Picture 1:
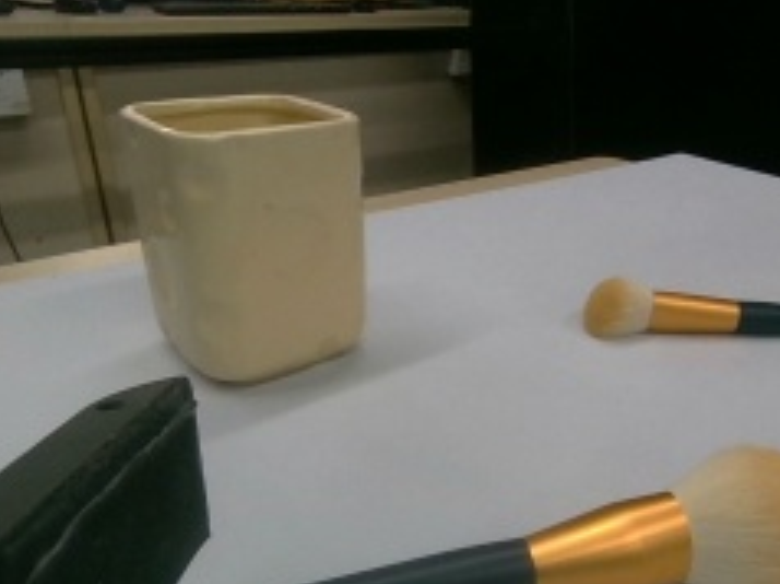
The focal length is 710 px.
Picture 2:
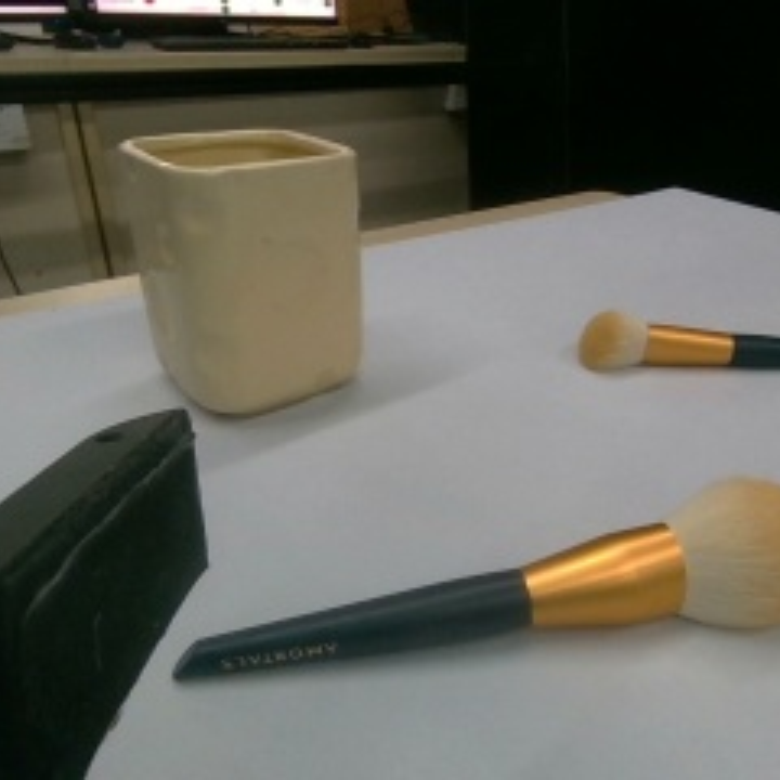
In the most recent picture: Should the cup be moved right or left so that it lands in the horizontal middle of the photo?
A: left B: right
B: right
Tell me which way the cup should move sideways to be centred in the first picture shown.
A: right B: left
A: right
